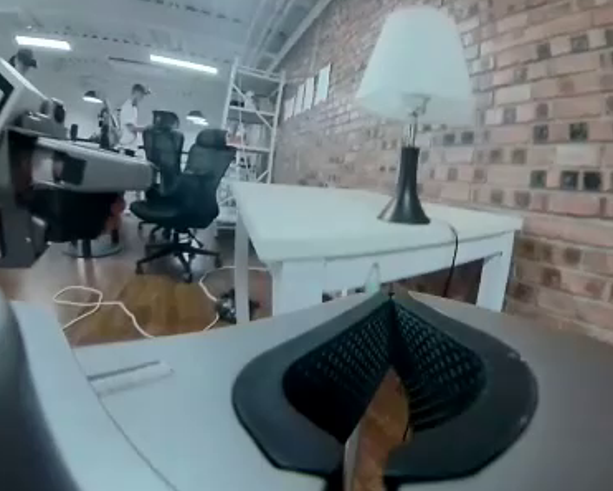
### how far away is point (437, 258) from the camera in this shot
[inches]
Its depth is about 15.3 in.

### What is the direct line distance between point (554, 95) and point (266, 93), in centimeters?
Somewhere around 358.7 cm.

